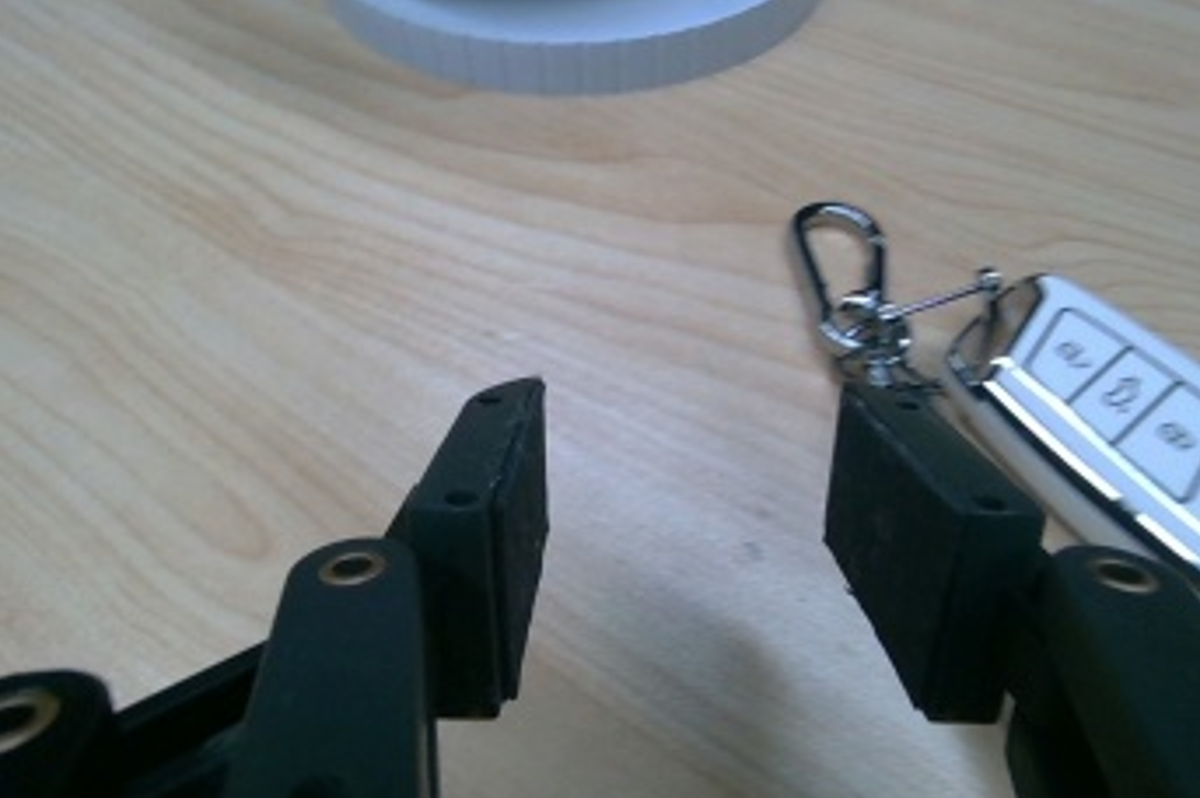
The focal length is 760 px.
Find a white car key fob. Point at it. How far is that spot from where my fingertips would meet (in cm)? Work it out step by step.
Where the fingertips would meet: at (688, 460), depth ≈ 11.2 cm
White car key fob: at (1156, 460), depth ≈ 13.1 cm
Ahead = object depth - fingertip depth = 13.1 - 11.2 = 1.9 cm
Right of the fingertips ≈ 8.3 cm
Down from the fingertips ≈ 0.1 cm
Straight-line distance = √(ahead² + right² + down²) = √(1.9² + 8.3² + 0.1²) = 8.5 cm
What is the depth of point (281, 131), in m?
0.199
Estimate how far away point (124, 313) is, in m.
0.166
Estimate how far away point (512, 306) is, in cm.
16.7
